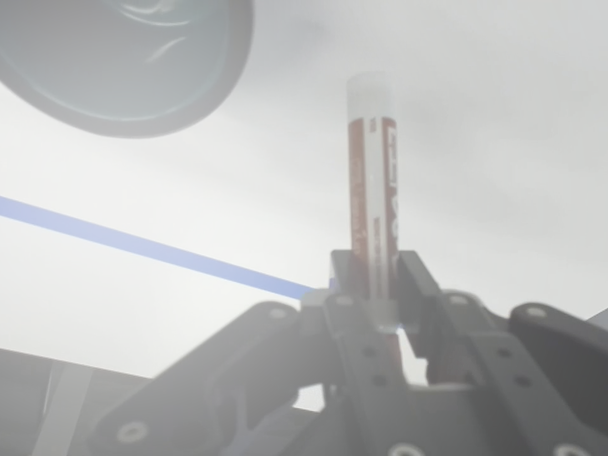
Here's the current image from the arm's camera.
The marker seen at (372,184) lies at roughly 0.17 metres from the camera.
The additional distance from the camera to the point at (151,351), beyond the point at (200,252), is 0.13 metres.
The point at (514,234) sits 0.37 metres from the camera.
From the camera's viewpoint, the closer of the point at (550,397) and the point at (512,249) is the point at (550,397).
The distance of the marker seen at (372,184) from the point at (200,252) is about 0.25 metres.
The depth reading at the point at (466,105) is 0.29 metres.
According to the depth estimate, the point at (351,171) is 0.17 metres from the camera.
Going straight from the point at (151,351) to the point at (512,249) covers 0.39 metres.
